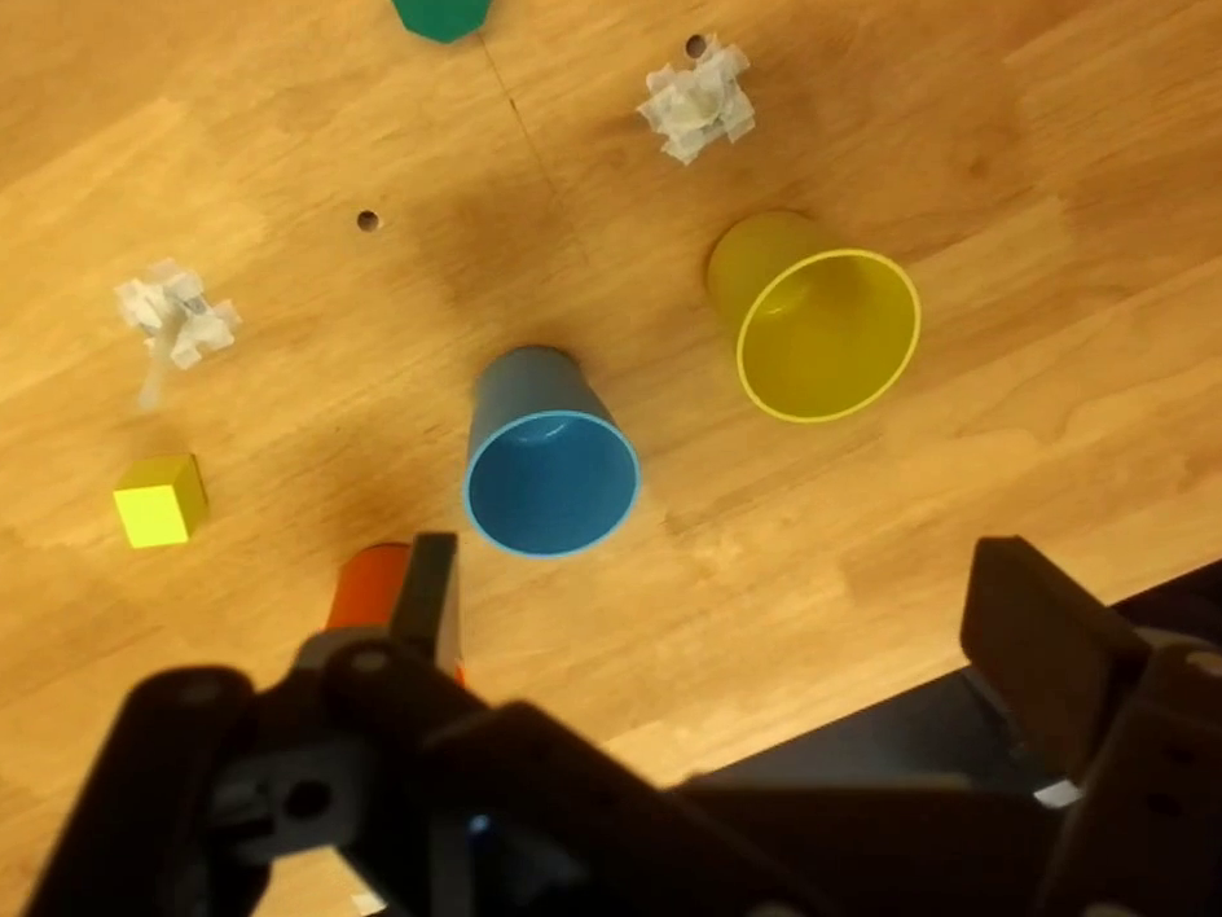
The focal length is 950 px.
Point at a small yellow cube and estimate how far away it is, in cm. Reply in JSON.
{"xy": [155, 504], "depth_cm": 45.6}
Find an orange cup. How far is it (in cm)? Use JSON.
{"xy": [365, 589], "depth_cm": 48.1}
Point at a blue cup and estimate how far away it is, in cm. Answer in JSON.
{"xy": [554, 488], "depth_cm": 45.9}
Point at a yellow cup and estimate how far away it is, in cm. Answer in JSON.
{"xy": [829, 334], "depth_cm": 43.5}
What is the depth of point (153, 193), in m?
0.407
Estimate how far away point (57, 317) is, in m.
0.431
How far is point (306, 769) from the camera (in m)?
0.112
